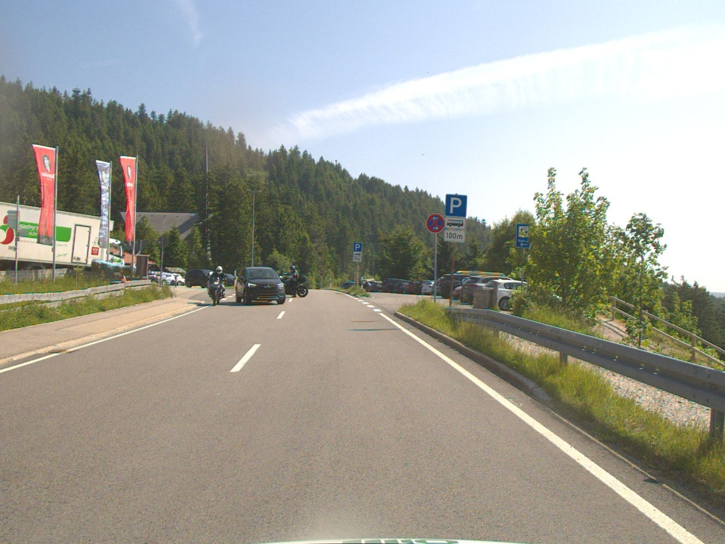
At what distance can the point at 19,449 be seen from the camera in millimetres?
6151

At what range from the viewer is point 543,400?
8.84 metres

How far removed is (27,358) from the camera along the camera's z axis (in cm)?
1270

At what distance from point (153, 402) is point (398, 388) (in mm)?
3090

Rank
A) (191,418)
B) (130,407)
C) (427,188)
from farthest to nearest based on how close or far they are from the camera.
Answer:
(427,188)
(130,407)
(191,418)

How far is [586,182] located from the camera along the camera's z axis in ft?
75.0

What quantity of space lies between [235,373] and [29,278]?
23.4 m

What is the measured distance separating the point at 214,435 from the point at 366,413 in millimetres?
1745

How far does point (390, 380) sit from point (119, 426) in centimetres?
412

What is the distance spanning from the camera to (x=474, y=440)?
6658 millimetres

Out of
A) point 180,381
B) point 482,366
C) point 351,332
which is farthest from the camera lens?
point 351,332

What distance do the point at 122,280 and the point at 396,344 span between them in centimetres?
1699

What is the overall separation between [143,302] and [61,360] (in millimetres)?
17784

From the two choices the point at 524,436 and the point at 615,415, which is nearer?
the point at 524,436

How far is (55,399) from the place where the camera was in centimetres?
852

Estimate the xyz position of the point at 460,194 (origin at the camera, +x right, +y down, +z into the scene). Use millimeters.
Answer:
(2716, -2037, 20271)

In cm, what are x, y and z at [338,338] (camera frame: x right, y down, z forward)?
(-55, 142, 1639)

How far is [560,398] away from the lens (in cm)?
877

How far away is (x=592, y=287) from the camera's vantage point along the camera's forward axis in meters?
21.7

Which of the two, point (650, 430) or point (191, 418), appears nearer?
point (650, 430)

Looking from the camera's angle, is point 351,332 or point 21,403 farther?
point 351,332

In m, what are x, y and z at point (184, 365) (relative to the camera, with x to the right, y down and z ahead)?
(-2.82, 1.42, 11.63)

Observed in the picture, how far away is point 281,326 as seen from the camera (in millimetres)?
19964
